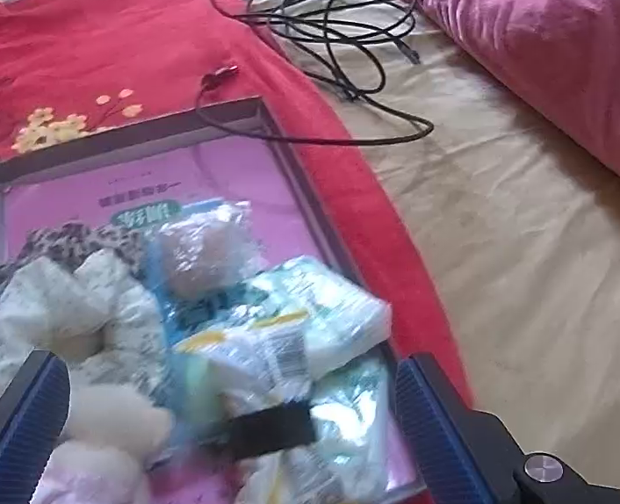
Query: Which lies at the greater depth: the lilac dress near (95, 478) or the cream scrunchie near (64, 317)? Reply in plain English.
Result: Measured from the camera, the farther of the lilac dress near (95, 478) and the cream scrunchie near (64, 317) is the cream scrunchie.
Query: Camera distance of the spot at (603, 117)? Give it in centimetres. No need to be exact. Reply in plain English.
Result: The spot at (603, 117) is at a depth of 37 centimetres.
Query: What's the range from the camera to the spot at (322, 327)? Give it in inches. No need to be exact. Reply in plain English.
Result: The spot at (322, 327) appears at a camera distance of 10 inches.
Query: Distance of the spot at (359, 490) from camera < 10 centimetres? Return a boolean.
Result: false
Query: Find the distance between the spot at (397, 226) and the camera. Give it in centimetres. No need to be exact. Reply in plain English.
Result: The distance between the lens and the spot at (397, 226) is 35 centimetres.
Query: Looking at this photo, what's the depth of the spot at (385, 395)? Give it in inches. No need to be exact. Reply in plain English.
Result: Along the camera's viewing axis, the spot at (385, 395) is 11 inches out.
